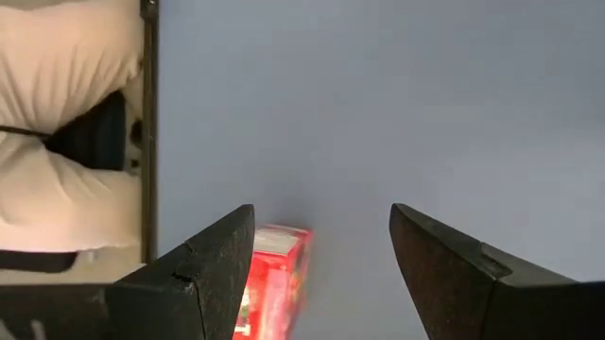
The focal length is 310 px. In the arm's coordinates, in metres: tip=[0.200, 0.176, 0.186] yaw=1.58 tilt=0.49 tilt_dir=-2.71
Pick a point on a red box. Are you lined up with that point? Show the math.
Red box: pixel (274, 293)
Where the gripper would land: (353, 202)
Gap right in the image ≈ -0.042 m
Gap up in the image ≈ -0.051 m
Image right, in the arm's axes = (cos(yaw), sin(yaw)) = (cos(1.58), sin(1.58)) = (-0.009, 1.000)
Image up, in the arm's axes = (-sin(yaw), cos(yaw)) = (-1.000, -0.009)
Move = gap right · image right + gap up · image up = -0.042 · (-0.009, 1.000) + (-0.051) · (-1.000, -0.009) = (0.051, -0.042) m
Goal = tip + move = (0.200, 0.176) + (0.051, -0.042) = (0.251, 0.134) m
Distance to move = √(0.051² + (-0.042)²) = 0.066 m
Lined up (within 0.02 m)? 0.066 ≥ 0.02, so no
